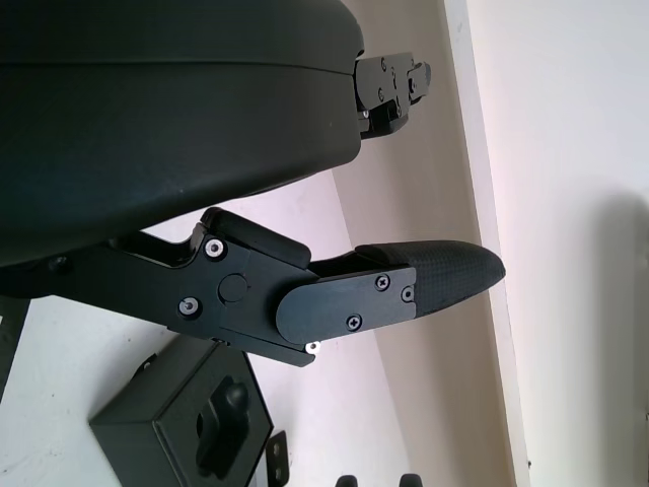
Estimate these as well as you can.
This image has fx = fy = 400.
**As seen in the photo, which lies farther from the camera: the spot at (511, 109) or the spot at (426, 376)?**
The spot at (426, 376) is further.

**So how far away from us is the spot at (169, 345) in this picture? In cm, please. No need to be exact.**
Roughly 19cm from the viewpoint.

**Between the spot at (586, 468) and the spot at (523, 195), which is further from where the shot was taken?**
Looks like the spot at (586, 468).

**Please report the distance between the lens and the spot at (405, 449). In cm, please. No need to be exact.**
About 62cm from the camera.

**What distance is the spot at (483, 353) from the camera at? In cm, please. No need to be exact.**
Approximately 50cm.

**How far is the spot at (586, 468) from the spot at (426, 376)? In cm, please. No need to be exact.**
Somewhere around 24cm.

